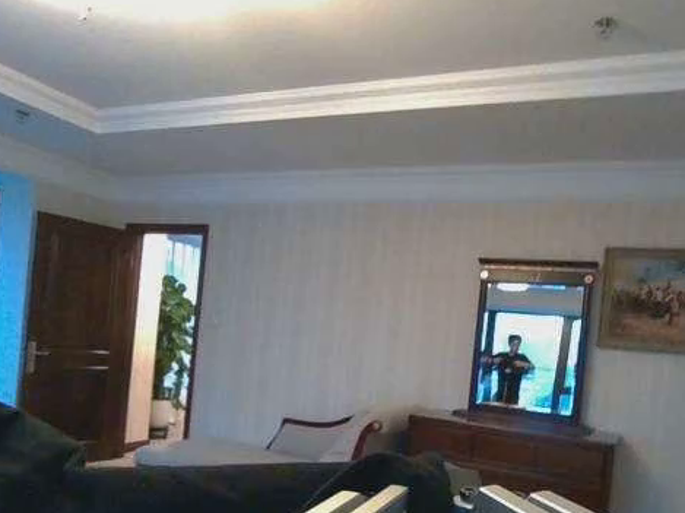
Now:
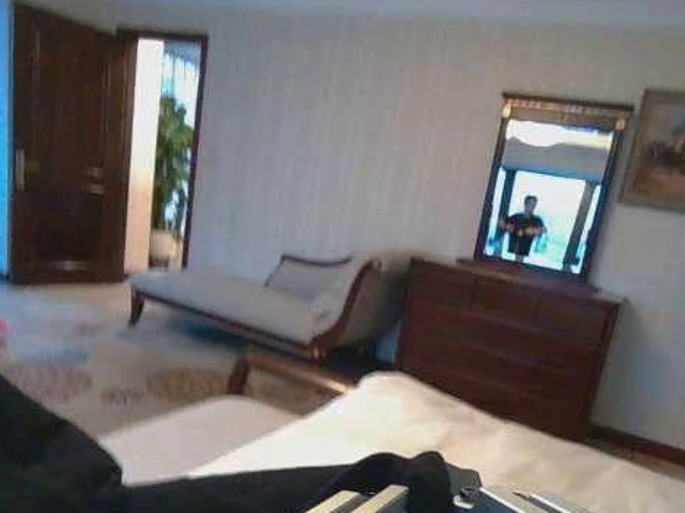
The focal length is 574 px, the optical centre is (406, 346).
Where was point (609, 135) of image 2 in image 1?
[580, 288]
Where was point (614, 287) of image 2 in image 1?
[605, 426]
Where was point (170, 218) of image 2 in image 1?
[169, 387]
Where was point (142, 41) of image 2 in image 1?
[148, 234]
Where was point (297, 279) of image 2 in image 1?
[298, 441]
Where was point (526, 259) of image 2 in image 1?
[517, 404]
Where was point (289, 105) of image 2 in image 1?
[285, 280]
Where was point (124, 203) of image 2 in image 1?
[127, 378]
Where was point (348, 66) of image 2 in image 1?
[337, 244]
